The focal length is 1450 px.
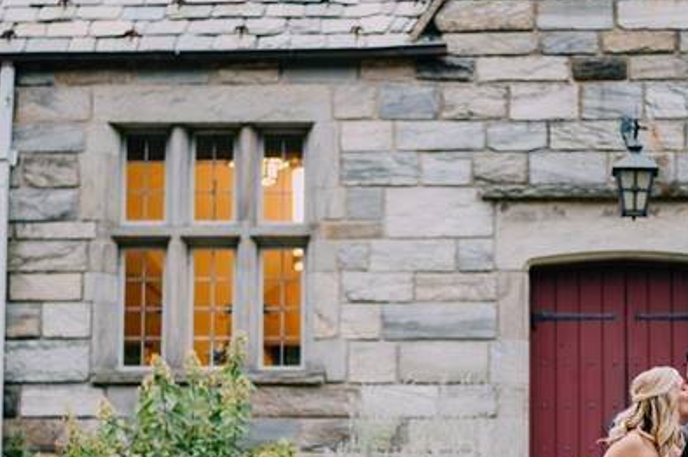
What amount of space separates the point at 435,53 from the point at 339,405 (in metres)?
2.93

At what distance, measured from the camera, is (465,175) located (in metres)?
11.7

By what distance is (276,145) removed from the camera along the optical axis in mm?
12245

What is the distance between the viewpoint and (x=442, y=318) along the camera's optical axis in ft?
37.6

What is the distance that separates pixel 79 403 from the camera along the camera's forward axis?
38.7ft

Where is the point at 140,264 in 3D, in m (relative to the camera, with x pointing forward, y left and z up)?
(12.24, 1.68, -0.30)

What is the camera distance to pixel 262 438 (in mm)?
11509

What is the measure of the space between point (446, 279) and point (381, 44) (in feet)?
6.49

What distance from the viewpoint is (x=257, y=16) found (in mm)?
12234

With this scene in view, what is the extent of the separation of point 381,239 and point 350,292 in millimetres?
492

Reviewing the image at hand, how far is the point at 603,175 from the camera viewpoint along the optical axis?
454 inches

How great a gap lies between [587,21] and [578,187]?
137cm

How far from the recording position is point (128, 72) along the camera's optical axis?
40.1 feet

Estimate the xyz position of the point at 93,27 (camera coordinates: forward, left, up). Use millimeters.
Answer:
(12315, 2055, 1653)

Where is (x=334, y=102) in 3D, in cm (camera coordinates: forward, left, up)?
(1196, 7, 102)

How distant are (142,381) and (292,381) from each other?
1.21 m

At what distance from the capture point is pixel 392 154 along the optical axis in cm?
1180

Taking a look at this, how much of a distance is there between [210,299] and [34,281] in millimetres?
1420
